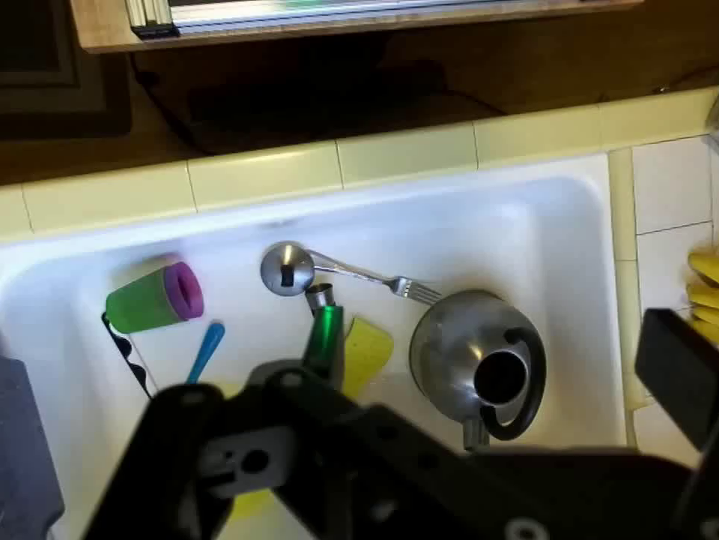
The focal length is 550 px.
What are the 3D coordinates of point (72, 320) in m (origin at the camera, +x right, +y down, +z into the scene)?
(-0.374, 0.066, 0.738)

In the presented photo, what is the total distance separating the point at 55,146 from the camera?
4.549ft

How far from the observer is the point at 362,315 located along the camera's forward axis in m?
0.80

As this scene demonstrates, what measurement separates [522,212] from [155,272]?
0.52 meters

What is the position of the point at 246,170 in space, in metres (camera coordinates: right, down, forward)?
(-0.113, -0.100, 0.561)

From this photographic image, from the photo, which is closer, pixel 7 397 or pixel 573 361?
pixel 7 397

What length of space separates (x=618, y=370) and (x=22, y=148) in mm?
1402

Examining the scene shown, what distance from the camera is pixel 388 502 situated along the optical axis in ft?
0.27

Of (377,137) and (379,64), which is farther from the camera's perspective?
(379,64)

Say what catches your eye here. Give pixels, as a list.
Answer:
- lid (251, 504)

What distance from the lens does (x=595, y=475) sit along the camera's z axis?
89 mm

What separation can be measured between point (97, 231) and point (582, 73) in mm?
1435

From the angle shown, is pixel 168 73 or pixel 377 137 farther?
pixel 168 73

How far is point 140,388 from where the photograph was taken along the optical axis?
0.78 m

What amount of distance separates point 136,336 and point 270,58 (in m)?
0.90

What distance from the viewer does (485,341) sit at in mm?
721

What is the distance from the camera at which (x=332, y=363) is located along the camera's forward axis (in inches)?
4.99

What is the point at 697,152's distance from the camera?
2.355 ft
